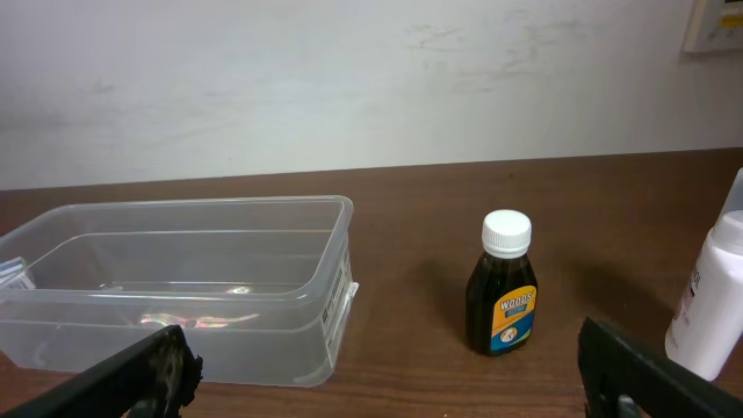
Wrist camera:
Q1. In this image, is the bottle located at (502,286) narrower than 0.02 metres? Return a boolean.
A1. false

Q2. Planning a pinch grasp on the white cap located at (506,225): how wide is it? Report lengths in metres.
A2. roughly 0.029 metres

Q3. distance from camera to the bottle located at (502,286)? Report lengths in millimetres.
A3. roughly 253 millimetres

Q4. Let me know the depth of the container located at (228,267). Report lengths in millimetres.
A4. roughly 390 millimetres

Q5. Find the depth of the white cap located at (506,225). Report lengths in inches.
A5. roughly 9.6 inches

